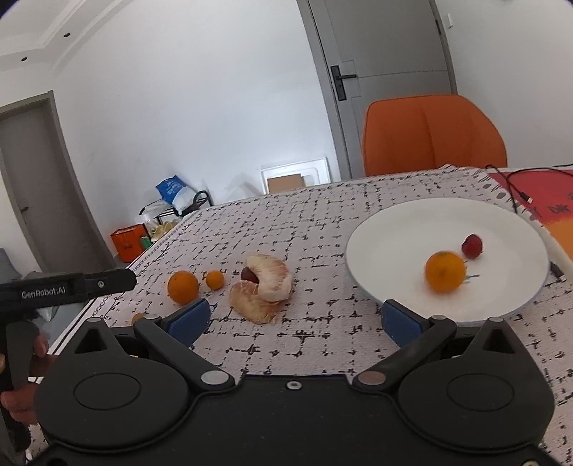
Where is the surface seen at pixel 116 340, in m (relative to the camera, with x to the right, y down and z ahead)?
(-0.055, 0.032, 0.064)

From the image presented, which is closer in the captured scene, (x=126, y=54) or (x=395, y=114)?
(x=395, y=114)

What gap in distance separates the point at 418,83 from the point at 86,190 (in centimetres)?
321.2

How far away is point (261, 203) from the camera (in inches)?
22.24

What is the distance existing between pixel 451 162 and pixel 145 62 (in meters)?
2.195

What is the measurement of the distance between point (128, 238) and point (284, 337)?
254.2 centimetres

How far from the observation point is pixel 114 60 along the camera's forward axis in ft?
5.024

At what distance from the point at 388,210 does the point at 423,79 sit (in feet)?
5.197

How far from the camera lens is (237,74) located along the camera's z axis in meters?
1.551

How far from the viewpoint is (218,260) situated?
14.80 inches

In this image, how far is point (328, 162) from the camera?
1.754 meters

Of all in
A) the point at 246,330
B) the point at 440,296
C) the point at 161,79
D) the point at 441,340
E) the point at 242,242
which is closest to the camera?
the point at 441,340

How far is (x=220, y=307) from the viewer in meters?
0.290

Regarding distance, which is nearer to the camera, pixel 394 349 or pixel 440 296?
pixel 394 349

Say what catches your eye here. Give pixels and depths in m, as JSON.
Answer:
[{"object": "plate", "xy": [401, 229], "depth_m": 0.298}]

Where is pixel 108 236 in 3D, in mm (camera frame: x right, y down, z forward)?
(-1994, -7, 2371)

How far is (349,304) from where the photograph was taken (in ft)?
0.798

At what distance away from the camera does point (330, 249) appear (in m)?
0.336
